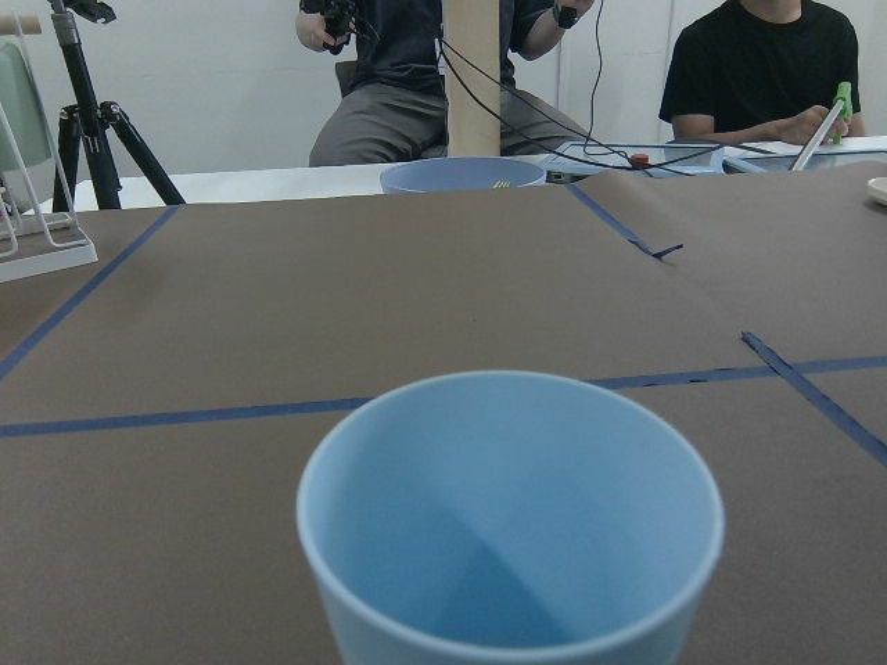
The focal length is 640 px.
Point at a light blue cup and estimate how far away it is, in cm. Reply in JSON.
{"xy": [491, 518], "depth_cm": 16.1}
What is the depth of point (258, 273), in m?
0.468
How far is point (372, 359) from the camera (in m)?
0.345
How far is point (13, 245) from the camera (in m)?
0.488
